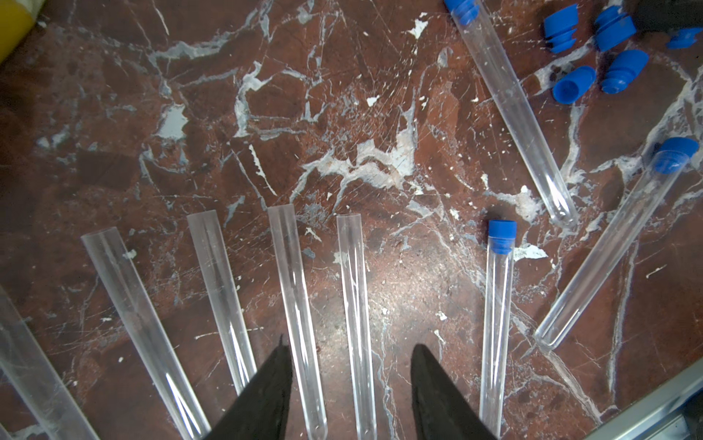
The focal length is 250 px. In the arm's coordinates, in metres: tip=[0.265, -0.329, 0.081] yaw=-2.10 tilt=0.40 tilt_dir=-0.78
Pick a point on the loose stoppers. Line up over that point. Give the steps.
Loose stoppers: at (575, 83)
Going straight down, the gripper lands at: (339, 291)
Offset right in the picture ~ 0.143 m
Offset up in the picture ~ 0.123 m
Picture right, in the arm's axes = (cos(yaw), sin(yaw)) = (cos(-2.10), sin(-2.10)) = (-0.505, -0.863)
Picture up, in the arm's axes = (-sin(yaw), cos(yaw)) = (0.863, -0.505)
Move = offset right * picture right + offset up * picture up = 0.143 * (-0.505, -0.863) + 0.123 * (0.863, -0.505) = (0.034, -0.186) m
Goal = tip + move = (0.265, -0.329) + (0.034, -0.186) = (0.299, -0.515) m
Distance to move = sqrt(0.034**2 + (-0.186)**2) = 0.189 m
Already lined up (within 0.02 m)? 0.189 >= 0.02, so no
